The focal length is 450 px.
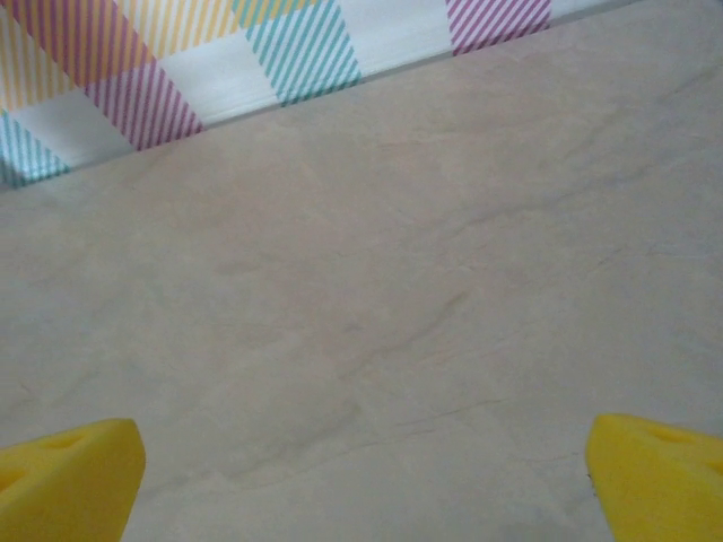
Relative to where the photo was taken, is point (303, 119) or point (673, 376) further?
point (303, 119)

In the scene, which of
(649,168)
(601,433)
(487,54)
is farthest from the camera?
(487,54)

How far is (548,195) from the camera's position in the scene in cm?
30.4

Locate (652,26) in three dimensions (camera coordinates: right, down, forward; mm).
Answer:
(240, -200, 357)

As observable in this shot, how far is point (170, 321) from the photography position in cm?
34.3

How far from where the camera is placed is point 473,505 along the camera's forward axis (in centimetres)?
22.4

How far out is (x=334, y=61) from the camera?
0.414 meters

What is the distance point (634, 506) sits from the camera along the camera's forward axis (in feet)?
0.258

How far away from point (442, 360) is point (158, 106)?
0.377m

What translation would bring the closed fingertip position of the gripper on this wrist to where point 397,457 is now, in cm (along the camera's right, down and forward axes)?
(2.1, 6.8, 15.3)

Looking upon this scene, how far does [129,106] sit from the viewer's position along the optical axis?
1.449 feet

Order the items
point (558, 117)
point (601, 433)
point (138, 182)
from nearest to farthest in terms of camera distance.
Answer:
point (601, 433)
point (558, 117)
point (138, 182)

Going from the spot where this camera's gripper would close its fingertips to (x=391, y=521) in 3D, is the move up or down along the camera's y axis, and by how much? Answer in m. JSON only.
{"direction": "down", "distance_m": 0.095}

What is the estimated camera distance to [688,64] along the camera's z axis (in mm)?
327

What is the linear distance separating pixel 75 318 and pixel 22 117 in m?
0.231

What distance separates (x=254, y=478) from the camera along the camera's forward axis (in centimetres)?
26.3

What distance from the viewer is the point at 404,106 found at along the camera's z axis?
39.0cm

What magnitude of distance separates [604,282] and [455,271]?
0.088 meters

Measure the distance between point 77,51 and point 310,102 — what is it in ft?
0.692

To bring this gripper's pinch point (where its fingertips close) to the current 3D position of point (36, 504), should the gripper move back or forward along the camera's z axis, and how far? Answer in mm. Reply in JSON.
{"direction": "back", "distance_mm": 28}

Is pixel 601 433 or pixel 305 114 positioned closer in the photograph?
pixel 601 433

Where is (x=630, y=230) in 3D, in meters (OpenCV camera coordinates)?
(0.171, -0.026, 0.274)

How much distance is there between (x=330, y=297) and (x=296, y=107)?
0.722ft

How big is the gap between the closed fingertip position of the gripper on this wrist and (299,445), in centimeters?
18.8

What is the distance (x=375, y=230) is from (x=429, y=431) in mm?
148

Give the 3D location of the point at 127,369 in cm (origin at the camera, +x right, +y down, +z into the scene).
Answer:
(-17.2, 7.3, 33.1)

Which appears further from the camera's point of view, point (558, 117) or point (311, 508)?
point (558, 117)
